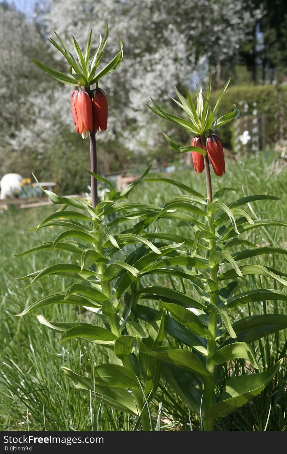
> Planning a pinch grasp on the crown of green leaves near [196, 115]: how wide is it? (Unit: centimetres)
About 15 cm, judging by the image.
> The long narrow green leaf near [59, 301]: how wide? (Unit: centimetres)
Looks like 2 cm.
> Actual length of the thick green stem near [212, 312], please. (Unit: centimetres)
Best guess, 60 cm.
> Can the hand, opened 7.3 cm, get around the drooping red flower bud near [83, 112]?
yes
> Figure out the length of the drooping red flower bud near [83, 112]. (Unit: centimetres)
9 cm or so.
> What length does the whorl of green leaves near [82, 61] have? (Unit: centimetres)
Around 16 cm, longest side.
